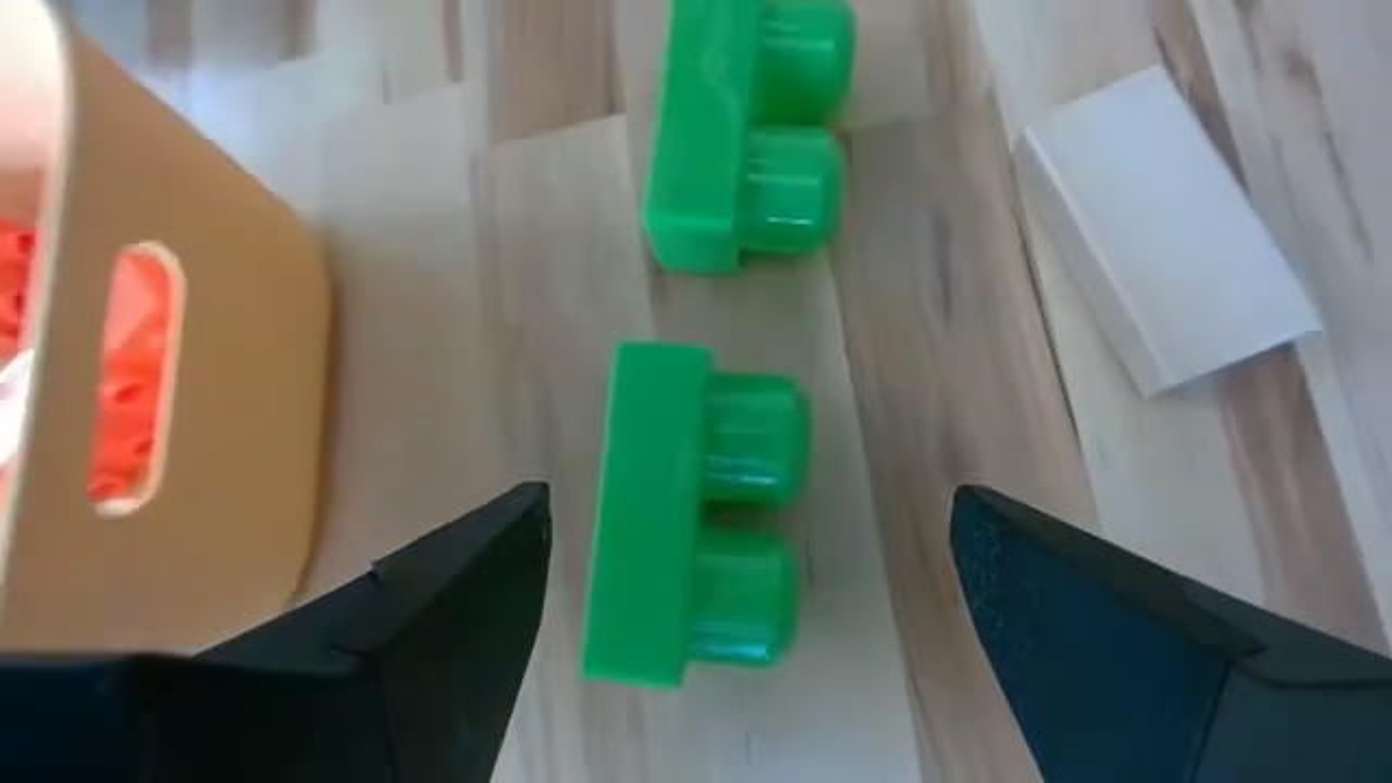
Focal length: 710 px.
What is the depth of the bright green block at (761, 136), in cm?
14.5
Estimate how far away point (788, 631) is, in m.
0.13
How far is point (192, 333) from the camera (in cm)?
13.4
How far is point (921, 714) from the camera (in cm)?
14.4
